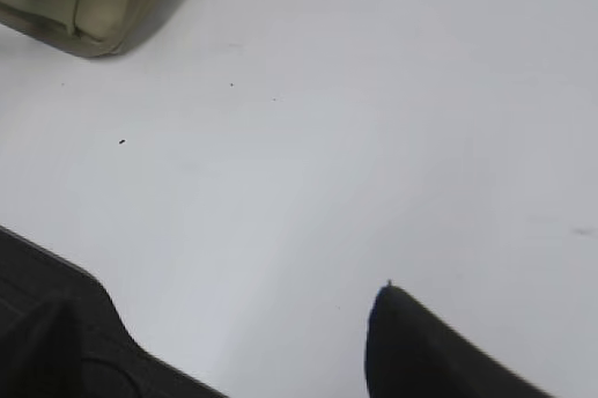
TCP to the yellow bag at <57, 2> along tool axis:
26.9 centimeters
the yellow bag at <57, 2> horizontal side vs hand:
left
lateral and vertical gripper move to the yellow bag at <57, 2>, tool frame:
left by 9.6 centimeters, up by 5.0 centimeters
